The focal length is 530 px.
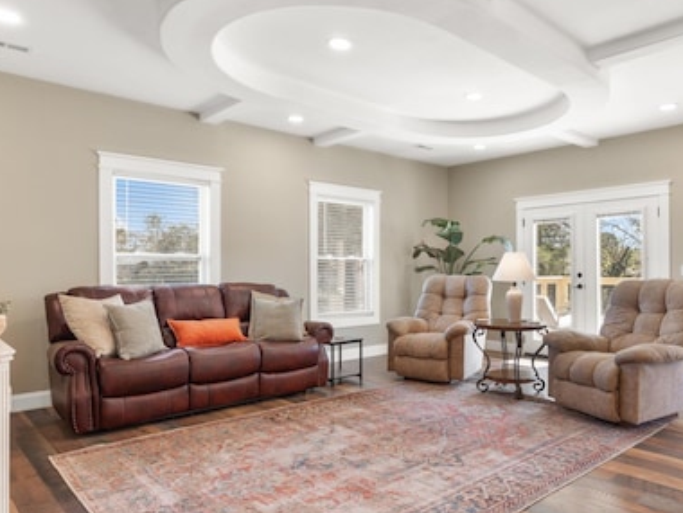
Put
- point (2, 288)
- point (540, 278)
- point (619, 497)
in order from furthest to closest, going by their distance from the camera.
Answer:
point (540, 278) > point (2, 288) > point (619, 497)

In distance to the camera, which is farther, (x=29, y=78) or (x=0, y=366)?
(x=29, y=78)

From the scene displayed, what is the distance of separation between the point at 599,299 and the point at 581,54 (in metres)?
3.33

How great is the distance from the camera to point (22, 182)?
4.81 m

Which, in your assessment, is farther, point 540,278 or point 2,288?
point 540,278

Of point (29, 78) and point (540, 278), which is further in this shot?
point (540, 278)

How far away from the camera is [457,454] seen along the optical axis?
318 centimetres

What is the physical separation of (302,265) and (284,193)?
86cm

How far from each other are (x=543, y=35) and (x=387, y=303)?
446 cm

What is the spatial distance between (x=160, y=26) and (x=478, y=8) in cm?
191

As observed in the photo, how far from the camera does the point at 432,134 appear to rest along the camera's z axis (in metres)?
5.91

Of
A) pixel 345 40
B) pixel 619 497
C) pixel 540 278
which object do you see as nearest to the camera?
pixel 619 497

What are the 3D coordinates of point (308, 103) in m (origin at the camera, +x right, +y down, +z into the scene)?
(-0.27, -1.37, 4.92)

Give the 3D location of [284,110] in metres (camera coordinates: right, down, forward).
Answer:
(-0.50, -1.37, 5.19)

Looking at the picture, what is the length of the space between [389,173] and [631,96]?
11.1 ft

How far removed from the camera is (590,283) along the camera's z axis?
607 cm

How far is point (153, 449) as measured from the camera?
356 cm

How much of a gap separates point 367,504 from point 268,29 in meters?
3.09

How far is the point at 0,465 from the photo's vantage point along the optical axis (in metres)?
1.87

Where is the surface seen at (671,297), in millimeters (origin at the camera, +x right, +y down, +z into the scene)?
(2644, 330, 3920)

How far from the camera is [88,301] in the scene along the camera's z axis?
174 inches

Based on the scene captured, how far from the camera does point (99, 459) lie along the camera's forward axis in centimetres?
339

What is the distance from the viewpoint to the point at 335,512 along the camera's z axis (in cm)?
252
